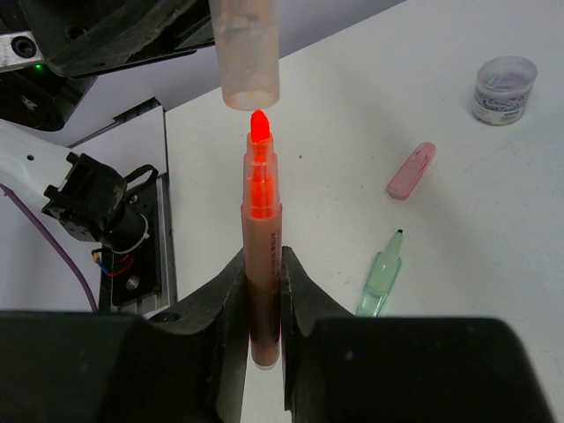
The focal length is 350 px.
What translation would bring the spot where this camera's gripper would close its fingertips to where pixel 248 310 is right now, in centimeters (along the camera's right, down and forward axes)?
(-0.5, 1.4, -3.7)

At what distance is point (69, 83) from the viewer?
0.698 ft

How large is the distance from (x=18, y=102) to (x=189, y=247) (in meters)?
0.28

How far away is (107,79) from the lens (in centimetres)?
63.8

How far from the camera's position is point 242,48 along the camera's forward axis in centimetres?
6.7

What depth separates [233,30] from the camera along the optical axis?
2.54 inches

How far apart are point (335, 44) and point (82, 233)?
1.646 ft

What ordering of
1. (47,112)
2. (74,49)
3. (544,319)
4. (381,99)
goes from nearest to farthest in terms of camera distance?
(74,49) → (47,112) → (544,319) → (381,99)

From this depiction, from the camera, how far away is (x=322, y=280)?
1.263 feet

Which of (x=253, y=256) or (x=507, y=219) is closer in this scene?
(x=253, y=256)

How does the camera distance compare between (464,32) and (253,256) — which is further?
(464,32)

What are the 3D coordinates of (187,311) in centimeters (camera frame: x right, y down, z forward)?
(-2.2, 2.2, 7.9)

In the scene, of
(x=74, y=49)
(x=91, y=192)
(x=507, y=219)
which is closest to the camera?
(x=74, y=49)

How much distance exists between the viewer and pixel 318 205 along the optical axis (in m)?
0.44

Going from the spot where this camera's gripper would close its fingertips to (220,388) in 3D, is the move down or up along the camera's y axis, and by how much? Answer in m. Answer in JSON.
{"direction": "down", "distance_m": 0.017}

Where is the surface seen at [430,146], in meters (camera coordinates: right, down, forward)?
(0.181, -0.086, 0.420)

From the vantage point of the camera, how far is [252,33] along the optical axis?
65 millimetres

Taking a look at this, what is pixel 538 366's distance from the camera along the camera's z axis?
0.934 ft

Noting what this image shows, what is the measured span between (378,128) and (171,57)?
1.290 ft

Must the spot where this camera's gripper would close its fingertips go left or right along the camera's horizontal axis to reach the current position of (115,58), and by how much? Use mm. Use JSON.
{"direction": "left", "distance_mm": 42}

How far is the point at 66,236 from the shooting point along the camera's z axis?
56.6cm

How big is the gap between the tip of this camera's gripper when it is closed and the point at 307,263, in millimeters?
257

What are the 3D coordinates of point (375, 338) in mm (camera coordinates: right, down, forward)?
(9, 12, 33)

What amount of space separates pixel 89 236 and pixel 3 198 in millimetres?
437

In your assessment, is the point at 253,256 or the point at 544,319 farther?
the point at 544,319

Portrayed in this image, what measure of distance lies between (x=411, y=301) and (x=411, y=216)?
0.325ft

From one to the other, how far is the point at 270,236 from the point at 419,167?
0.36 meters
